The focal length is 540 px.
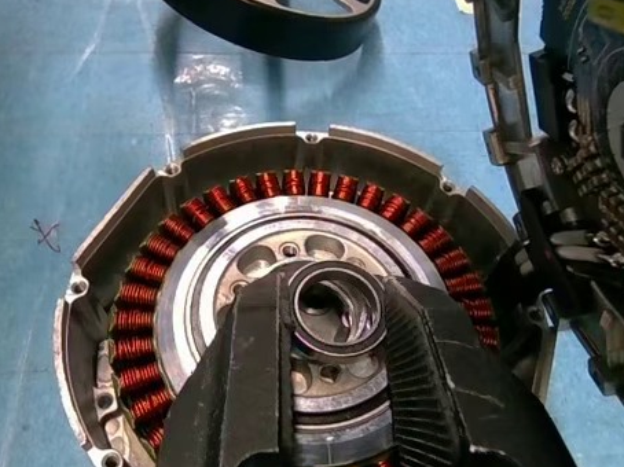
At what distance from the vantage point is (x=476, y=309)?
0.371 feet

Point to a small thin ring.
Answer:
(340, 268)

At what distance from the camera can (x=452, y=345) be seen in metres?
0.07

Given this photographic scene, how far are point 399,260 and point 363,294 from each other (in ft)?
0.06

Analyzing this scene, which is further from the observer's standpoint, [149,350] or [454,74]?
[454,74]

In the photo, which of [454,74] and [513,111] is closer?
[513,111]

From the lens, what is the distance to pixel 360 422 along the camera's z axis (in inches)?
3.58

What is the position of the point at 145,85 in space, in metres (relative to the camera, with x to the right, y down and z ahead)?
(-0.055, -0.049, 0.177)

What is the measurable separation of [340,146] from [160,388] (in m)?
0.07

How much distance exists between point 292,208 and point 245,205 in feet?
0.03

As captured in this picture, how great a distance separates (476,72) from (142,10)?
0.472ft

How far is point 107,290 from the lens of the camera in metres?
0.11

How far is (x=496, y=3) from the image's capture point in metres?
0.09

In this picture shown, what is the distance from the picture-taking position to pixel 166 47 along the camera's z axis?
7.46 inches

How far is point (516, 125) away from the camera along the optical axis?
0.10 meters

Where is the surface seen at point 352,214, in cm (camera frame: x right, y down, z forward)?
(0.9, -0.4, 12.2)

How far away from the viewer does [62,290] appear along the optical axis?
0.431 feet

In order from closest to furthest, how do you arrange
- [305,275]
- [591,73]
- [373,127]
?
1. [591,73]
2. [305,275]
3. [373,127]
